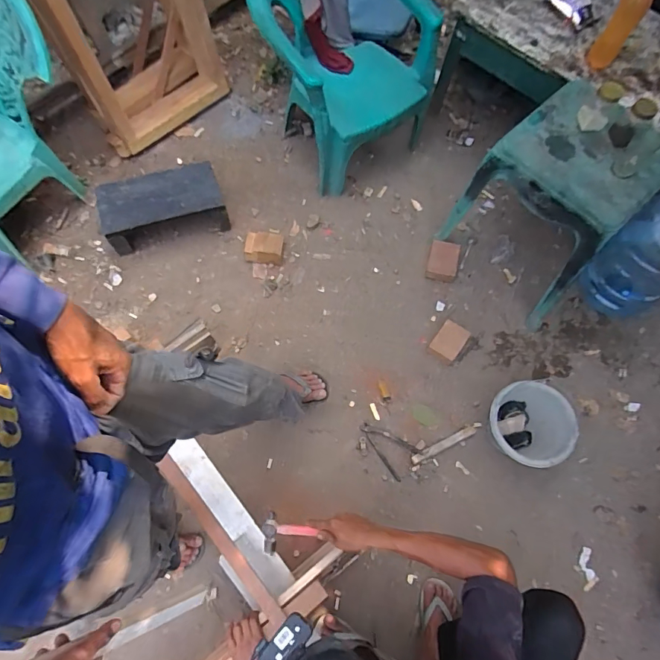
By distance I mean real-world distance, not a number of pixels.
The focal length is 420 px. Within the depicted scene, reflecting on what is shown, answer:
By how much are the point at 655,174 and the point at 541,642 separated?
1.174 metres

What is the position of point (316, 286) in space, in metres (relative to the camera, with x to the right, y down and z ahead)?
(-0.049, -0.135, 1.518)

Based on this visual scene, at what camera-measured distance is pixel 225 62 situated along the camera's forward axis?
1.800 meters

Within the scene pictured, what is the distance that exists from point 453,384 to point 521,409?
0.217 meters

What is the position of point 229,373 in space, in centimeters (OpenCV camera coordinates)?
(-18.1, 8.5, 75.1)

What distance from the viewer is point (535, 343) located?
4.681 feet

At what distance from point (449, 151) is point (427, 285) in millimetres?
552

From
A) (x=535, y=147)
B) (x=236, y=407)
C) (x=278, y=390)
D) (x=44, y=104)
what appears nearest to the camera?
(x=236, y=407)

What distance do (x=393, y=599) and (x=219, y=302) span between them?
1086 mm

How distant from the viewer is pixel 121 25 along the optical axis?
1766 mm

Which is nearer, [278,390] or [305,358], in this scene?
[278,390]

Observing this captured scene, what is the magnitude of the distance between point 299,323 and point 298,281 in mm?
161

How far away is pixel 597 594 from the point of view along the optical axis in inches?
43.93

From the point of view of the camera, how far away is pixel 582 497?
48.05 inches

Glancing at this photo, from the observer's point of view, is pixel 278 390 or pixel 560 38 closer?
pixel 278 390

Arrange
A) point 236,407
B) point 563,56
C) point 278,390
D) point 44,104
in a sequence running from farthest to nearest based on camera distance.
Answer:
point 44,104 → point 563,56 → point 278,390 → point 236,407

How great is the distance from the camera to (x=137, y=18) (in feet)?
5.760

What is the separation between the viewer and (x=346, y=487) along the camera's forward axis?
4.100 feet

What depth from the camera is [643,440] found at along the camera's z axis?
1.287 m

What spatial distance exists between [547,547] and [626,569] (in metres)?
0.225

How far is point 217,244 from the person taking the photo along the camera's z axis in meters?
1.554

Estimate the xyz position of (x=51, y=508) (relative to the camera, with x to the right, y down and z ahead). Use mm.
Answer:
(-239, 155, 339)
